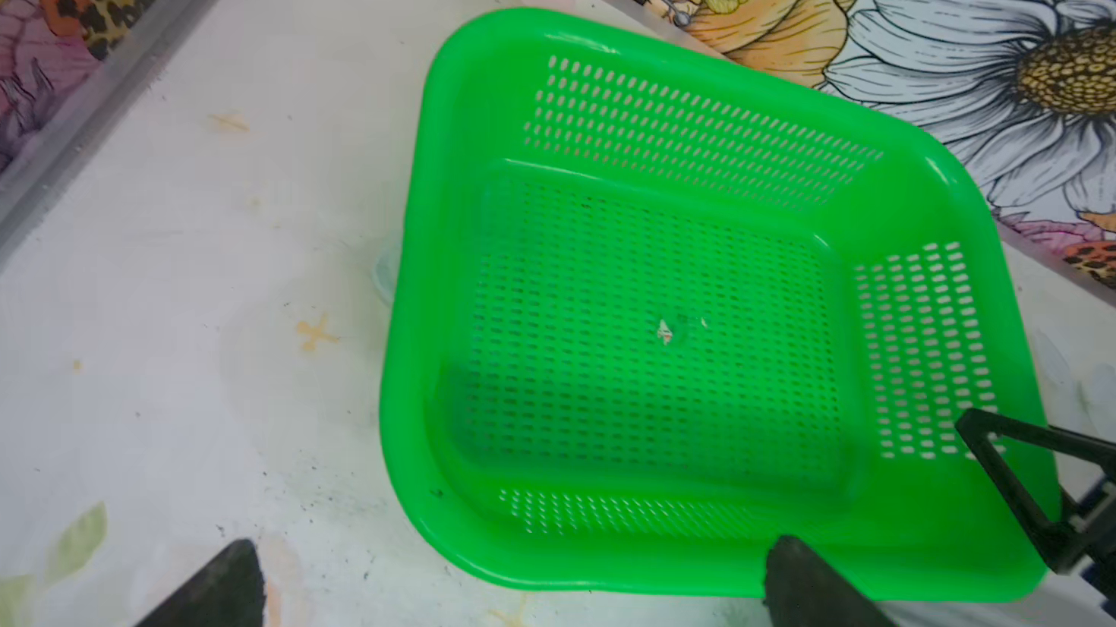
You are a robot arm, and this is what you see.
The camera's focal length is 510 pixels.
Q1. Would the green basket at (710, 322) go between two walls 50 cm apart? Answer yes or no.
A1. yes

